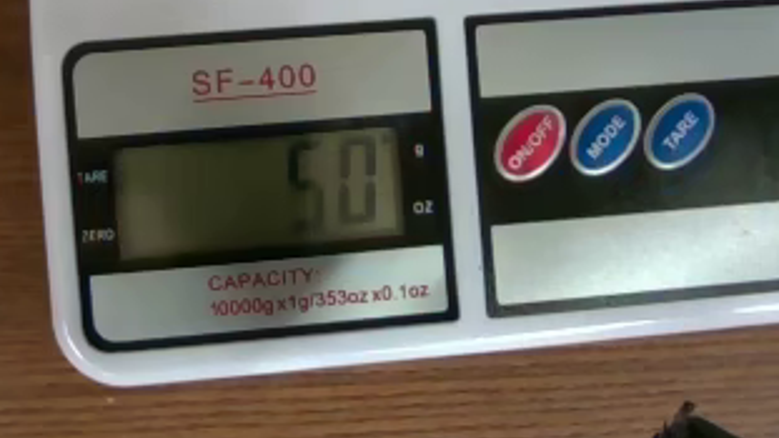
<question>which way does the red button move in the image to get to the scale seen at [437, 66], up or down?</question>
<answer>up</answer>
<question>Which is it in the photo: is the scale seen at [437, 66] up or down from the grey display?</question>
<answer>up</answer>
<question>For grasp planning: is the width of the grey display less than 50 millimetres? Yes or no?</question>
<answer>yes</answer>
<question>To get to the red button, must the grey display move right or left in the picture?</question>
<answer>right</answer>
<question>Compared with the scale seen at [437, 66], is the grey display further right or left in the photo?</question>
<answer>left</answer>
